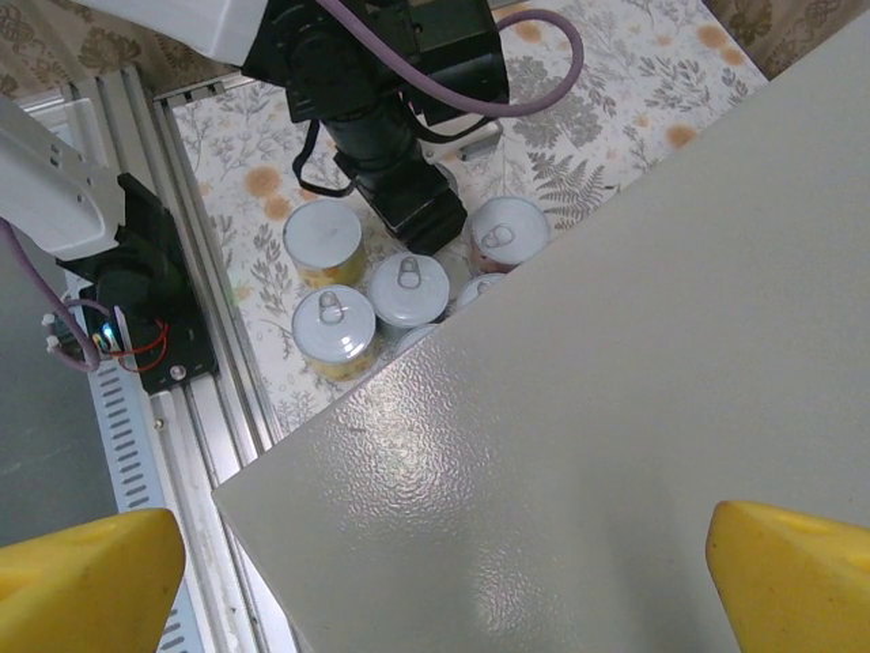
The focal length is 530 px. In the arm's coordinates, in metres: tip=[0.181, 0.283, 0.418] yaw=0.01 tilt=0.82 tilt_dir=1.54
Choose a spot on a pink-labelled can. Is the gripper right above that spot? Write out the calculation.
Pink-labelled can: at (509, 230)
Where the gripper would land: (434, 532)
Gap right in the image: about 0.086 m
Gap up in the image: about 0.274 m
Image right, in the arm's axes = (cos(yaw), sin(yaw)) = (cos(0.01), sin(0.01)) = (1.000, 0.010)
Image up, in the arm's axes = (-sin(yaw), cos(yaw)) = (-0.010, 1.000)
Move = gap right * image right + gap up * image up = 0.086 * (1.000, 0.010) + 0.274 * (-0.010, 1.000) = (0.083, 0.275) m
Goal = tip + move = (0.181, 0.283) + (0.083, 0.275) = (0.264, 0.558) m
Length of the move = sqrt(0.083^2 + 0.275^2) = 0.287 m
Lined up (within 0.02 m)? 0.287 >= 0.02, so no
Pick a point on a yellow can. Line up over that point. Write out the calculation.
Yellow can: at (324, 248)
Where the gripper would land: (434, 532)
Gap right in the image: about -0.090 m
Gap up in the image: about 0.254 m
Image right, in the arm's axes = (cos(yaw), sin(yaw)) = (cos(0.01), sin(0.01)) = (1.000, 0.010)
Image up, in the arm's axes = (-sin(yaw), cos(yaw)) = (-0.010, 1.000)
Move = gap right * image right + gap up * image up = -0.090 * (1.000, 0.010) + 0.254 * (-0.010, 1.000) = (-0.093, 0.253) m
Goal = tip + move = (0.181, 0.283) + (-0.093, 0.253) = (0.088, 0.536) m
Length of the move = sqrt((-0.093)^2 + 0.253^2) = 0.270 m
Lined up already (within 0.02 m)? 0.270 >= 0.02, so no
